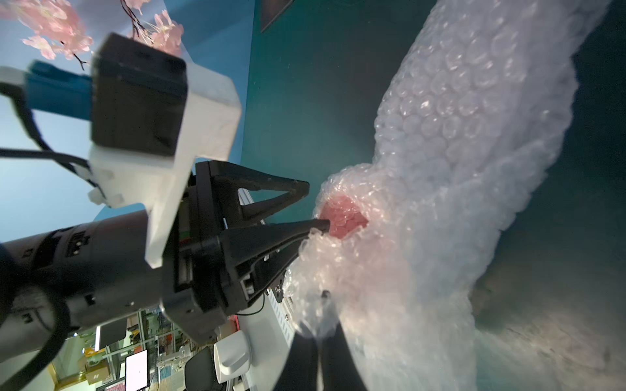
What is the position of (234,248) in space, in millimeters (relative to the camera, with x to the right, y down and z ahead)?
(-44, 32, 126)

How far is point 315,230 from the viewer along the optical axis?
0.149 m

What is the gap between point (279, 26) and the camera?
38.9 cm

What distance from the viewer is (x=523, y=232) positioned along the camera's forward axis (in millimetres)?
136

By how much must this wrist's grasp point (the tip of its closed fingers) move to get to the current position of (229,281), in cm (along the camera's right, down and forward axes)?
(-4.8, -0.1, 3.0)

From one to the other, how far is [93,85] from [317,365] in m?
0.105

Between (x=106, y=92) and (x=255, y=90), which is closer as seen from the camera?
(x=106, y=92)

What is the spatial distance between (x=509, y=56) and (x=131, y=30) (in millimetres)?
574

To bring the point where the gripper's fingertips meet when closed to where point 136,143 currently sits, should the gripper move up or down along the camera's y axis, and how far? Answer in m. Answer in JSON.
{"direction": "up", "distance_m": 0.067}

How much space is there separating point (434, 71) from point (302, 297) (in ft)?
0.413

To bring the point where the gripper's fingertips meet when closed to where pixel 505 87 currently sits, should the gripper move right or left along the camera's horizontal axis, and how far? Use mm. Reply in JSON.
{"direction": "right", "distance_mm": 83}

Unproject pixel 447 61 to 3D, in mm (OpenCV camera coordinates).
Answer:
(67, -58, 107)

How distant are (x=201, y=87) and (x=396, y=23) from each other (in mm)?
199

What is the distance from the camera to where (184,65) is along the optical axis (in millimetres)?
80

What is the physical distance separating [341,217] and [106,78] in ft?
0.416

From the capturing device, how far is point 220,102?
8.0 cm

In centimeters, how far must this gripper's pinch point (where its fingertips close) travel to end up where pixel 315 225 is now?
6.2

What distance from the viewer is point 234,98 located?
0.279 feet

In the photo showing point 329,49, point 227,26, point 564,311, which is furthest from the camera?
point 227,26

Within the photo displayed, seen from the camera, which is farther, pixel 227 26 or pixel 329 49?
pixel 227 26

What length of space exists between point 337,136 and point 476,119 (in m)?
0.179

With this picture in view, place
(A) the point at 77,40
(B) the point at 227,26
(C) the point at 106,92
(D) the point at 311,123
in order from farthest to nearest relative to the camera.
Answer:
(B) the point at 227,26 → (A) the point at 77,40 → (D) the point at 311,123 → (C) the point at 106,92

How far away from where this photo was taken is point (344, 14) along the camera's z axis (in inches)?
10.03

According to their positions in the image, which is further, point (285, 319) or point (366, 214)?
point (285, 319)

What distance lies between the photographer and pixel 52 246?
11.1 centimetres

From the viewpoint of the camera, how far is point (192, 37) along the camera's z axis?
1.624 feet

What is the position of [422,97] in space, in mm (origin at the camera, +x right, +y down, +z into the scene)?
(58, -45, 116)
